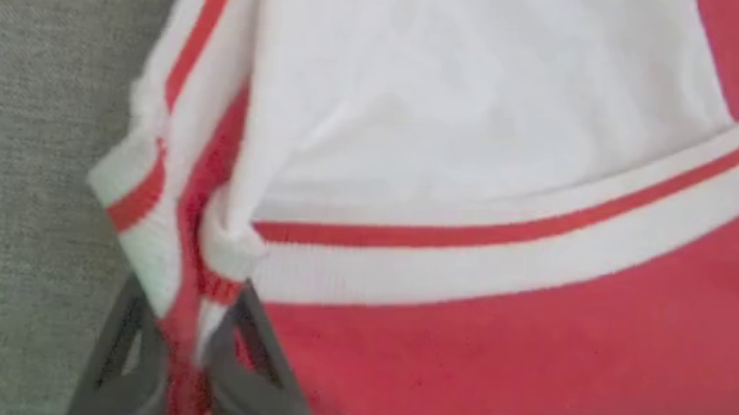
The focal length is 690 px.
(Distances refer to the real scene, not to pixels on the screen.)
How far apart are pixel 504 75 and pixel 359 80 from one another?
42mm

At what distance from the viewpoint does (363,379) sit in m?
0.152

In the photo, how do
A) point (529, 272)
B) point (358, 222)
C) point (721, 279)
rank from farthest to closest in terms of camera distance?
point (721, 279), point (529, 272), point (358, 222)

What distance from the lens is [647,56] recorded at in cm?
19.9

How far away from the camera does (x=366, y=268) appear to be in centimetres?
14.8

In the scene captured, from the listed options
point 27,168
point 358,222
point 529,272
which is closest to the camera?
point 27,168

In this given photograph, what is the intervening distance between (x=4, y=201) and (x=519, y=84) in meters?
0.119

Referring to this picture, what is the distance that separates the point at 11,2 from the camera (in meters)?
0.131

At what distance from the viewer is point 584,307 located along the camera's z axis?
18.2 centimetres

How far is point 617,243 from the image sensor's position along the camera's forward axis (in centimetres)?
18.3

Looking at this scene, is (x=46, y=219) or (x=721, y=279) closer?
(x=46, y=219)

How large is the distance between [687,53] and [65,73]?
156 millimetres

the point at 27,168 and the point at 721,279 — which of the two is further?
the point at 721,279

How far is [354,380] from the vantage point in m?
0.150

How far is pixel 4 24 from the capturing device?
130 millimetres

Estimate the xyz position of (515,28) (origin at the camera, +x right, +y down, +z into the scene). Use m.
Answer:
(0.032, -0.042, 0.179)

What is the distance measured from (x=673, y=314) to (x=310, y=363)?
0.330 ft

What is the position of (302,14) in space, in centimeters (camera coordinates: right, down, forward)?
(-1.3, -3.7, 13.3)

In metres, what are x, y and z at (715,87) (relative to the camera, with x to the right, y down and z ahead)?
(0.085, -0.030, 0.207)

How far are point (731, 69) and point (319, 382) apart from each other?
0.158 meters

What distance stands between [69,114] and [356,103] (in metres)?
0.059

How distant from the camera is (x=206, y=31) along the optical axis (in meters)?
0.124

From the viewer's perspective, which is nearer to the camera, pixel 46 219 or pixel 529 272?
pixel 46 219
